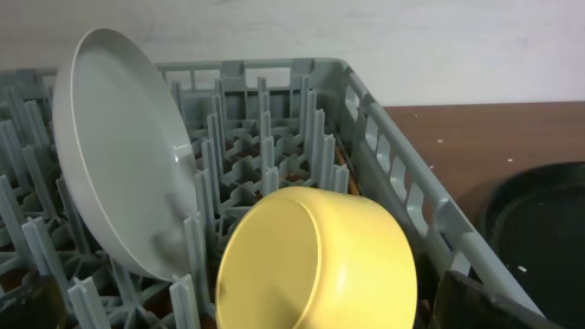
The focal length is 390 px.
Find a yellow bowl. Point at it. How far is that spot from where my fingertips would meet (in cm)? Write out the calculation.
Where the fingertips would meet: at (248, 293), depth ≈ 9.5 cm
Yellow bowl: at (317, 282), depth ≈ 17.0 cm
Forward = object depth − fingertip depth = 17.0 − 9.5 = 7.5 cm
Right of the fingertips ≈ 3.0 cm
Down from the fingertips ≈ 2.2 cm
Total distance = √(forward² + right² + down²) = √(7.5² + 3.0² + 2.2²) = 8.4 cm
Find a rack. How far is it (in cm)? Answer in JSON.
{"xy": [392, 169], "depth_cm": 31.7}
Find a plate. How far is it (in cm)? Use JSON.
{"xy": [116, 157], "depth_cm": 28.3}
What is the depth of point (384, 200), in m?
0.334
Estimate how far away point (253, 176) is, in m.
0.431
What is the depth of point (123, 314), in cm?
27.5
